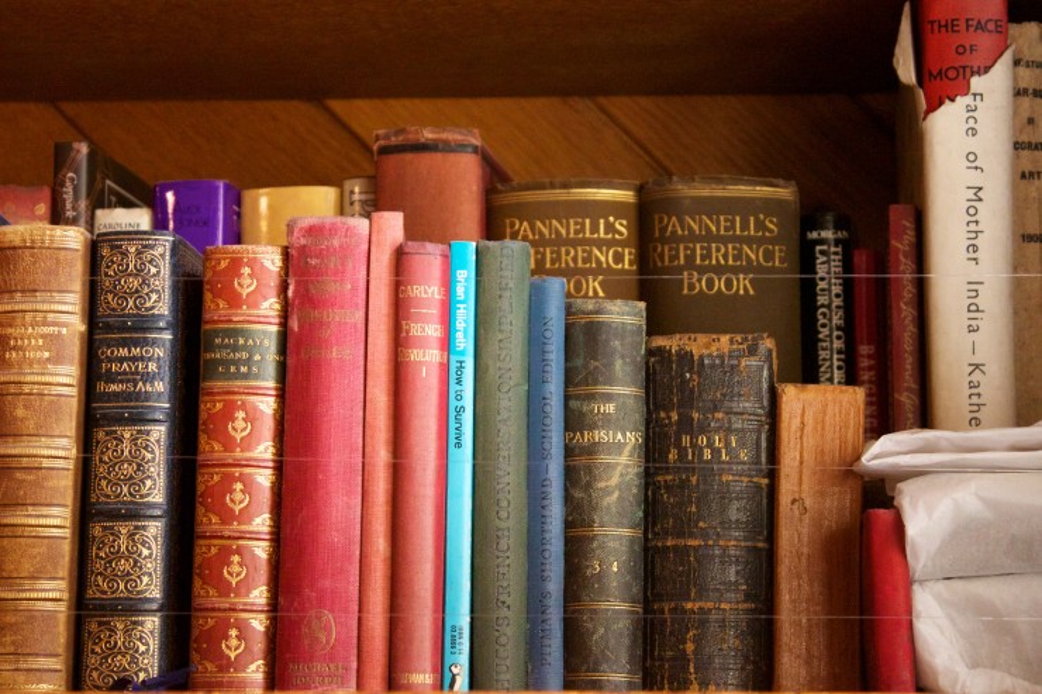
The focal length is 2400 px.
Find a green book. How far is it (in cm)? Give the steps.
Pixel: (501, 469)
Edges: (497, 689), (501, 241)
Span in the image = sqrt((501 - 497)**2 + (689 - 241)**2) = 448 px
Real span ~ 17.9 cm
Distance from the camera = focal length * real span / span in the image = 2400 * 17.9 / 448 = 95.9 cm
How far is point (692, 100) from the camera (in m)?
1.19
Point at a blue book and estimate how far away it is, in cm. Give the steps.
Pixel: (545, 486)
Edges: (545, 278), (545, 689)
Span in the image = 689 - 278 = 411 px
Real span ~ 16.5 cm
Distance from the camera = focal length * real span / span in the image = 2400 * 16.5 / 411 = 96.4 cm
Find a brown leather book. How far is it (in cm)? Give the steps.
Pixel: (240, 469)
Edges: (231, 689), (248, 245)
Span in the image = sqrt((248 - 231)**2 + (689 - 245)**2) = 444 px
Real span ~ 17.7 cm
Distance from the camera = focal length * real span / span in the image = 2400 * 17.7 / 444 = 95.7 cm
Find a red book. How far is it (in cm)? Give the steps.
Pixel: (379, 453)
Edges: (371, 690), (383, 213)
Span in the image = sqrt((383 - 371)**2 + (690 - 213)**2) = 477 px
Real span ~ 19.0 cm
Distance from the camera = focal length * real span / span in the image = 2400 * 19.0 / 477 = 95.6 cm
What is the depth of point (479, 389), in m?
0.97
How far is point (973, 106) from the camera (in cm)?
103.0
